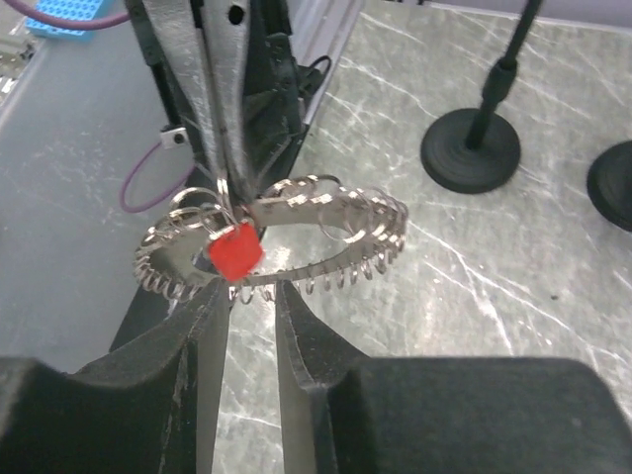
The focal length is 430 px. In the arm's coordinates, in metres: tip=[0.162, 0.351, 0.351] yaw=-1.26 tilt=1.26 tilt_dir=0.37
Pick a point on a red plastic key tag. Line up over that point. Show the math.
Red plastic key tag: pixel (235, 252)
Where the gripper would land: (322, 369)
Error right in the picture: about -0.010 m
Error up in the picture: about 0.019 m
Picture right, in the arm's axes = (cos(yaw), sin(yaw)) = (cos(-1.26), sin(-1.26)) = (0.306, -0.952)
Picture up, in the arm's axes = (-sin(yaw), cos(yaw)) = (0.952, 0.306)
Move = error right * picture right + error up * picture up = -0.010 * (0.306, -0.952) + 0.019 * (0.952, 0.306) = (0.015, 0.015) m
Goal = tip + move = (0.162, 0.351) + (0.015, 0.015) = (0.177, 0.366) m
Length of the move = sqrt(0.015^2 + 0.015^2) = 0.021 m
Lined up to begin with (within 0.02 m)? 0.021 >= 0.02, so no
